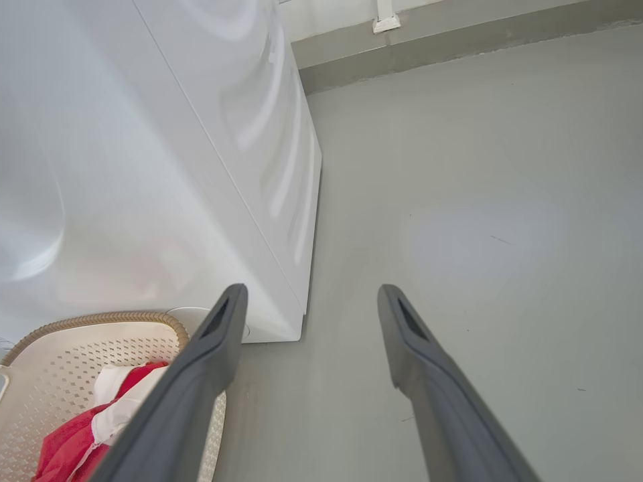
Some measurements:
[request] Give me the direct distance from the surface at <281, 383> to the surface at <200, 292>. Report lengths in cm. Answer in JSON.
[reply] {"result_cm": 16.8}
[request] Under 50 centimetres from the camera, the surface at <200, 292>? Answer in JSON.
[reply] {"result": true}
[request] How far would I have to move to get from the surface at <103, 207> to the surface at <550, 229> in a straight line in cm? Answer in JSON.
[reply] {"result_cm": 52.8}
[request] What's the depth to the surface at <550, 229> in cm? Answer in JSON.
[reply] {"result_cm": 46.2}
